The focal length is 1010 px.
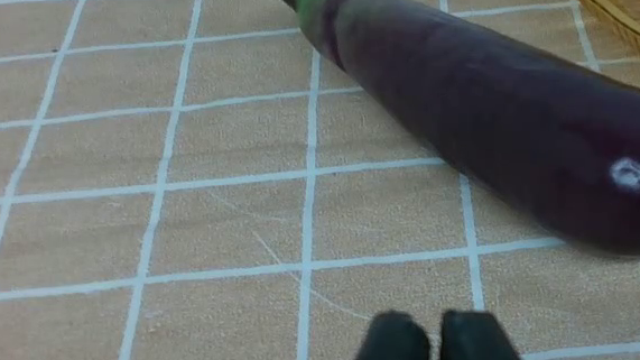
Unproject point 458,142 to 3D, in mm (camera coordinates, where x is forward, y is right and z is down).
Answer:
(277, 38, -10)

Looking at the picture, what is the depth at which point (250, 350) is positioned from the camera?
26.6cm

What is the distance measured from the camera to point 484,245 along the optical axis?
0.278 m

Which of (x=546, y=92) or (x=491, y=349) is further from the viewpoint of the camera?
(x=546, y=92)

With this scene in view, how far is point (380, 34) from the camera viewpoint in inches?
11.81

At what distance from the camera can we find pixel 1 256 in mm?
306

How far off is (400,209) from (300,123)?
5.3cm

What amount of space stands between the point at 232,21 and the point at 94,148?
0.250 ft

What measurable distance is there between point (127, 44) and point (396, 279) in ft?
0.514

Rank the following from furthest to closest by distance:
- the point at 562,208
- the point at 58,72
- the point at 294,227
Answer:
the point at 58,72
the point at 294,227
the point at 562,208

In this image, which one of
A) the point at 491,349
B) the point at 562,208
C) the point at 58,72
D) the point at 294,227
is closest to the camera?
the point at 491,349

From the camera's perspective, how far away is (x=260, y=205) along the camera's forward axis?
1.000 feet

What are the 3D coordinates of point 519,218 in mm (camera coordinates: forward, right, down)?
(283, 56, 11)

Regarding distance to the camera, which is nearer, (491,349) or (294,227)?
(491,349)

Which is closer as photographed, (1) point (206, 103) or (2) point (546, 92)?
(2) point (546, 92)

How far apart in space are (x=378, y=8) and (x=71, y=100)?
0.117 meters

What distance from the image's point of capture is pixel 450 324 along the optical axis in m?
0.111

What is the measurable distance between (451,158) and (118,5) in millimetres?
170

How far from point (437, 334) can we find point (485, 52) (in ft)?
0.264

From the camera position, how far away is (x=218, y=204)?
308 mm

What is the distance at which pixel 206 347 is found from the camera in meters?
0.269

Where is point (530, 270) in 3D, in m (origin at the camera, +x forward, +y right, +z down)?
(0.269, 0.056, 0.024)

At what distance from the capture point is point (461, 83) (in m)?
0.272
